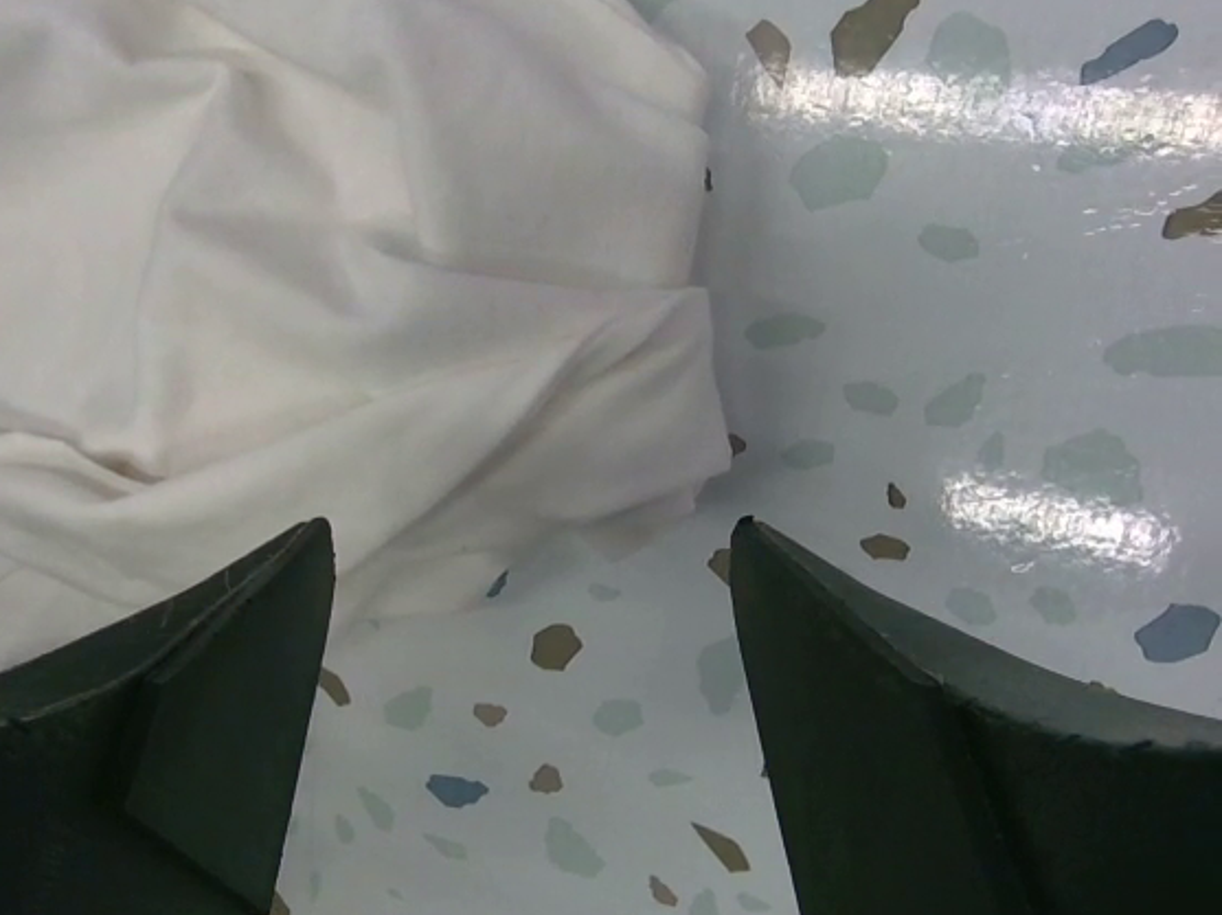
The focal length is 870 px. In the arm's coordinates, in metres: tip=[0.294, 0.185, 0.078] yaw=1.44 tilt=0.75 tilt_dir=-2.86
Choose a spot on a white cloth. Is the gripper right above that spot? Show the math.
White cloth: pixel (249, 218)
Where the gripper would land: (579, 501)
Offset right in the image: about -0.074 m
Offset up in the image: about 0.057 m
Image right, in the arm's axes = (cos(yaw), sin(yaw)) = (cos(1.44), sin(1.44)) = (0.130, 0.991)
Image up, in the arm's axes = (-sin(yaw), cos(yaw)) = (-0.991, 0.130)
Move = offset right * image right + offset up * image up = -0.074 * (0.130, 0.991) + 0.057 * (-0.991, 0.130) = (-0.066, -0.066) m
Target = tip + move = (0.294, 0.185) + (-0.066, -0.066) = (0.228, 0.119) m
Length of the move = sqrt((-0.066)^2 + (-0.066)^2) = 0.093 m
Lined up (within 0.02 m)? 0.093 >= 0.02, so no
